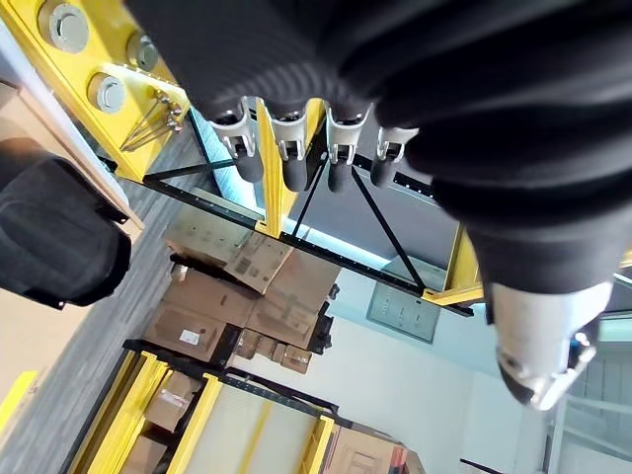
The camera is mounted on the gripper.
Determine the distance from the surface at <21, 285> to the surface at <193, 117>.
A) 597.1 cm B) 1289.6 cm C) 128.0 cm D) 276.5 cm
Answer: C) 128.0 cm
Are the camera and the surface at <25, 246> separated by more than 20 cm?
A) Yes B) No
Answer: A) Yes
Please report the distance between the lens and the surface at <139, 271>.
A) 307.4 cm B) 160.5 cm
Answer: B) 160.5 cm
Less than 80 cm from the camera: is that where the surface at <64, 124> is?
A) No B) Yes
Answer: B) Yes
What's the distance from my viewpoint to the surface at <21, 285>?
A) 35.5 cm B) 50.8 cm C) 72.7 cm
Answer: A) 35.5 cm
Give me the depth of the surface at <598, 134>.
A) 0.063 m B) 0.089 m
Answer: A) 0.063 m
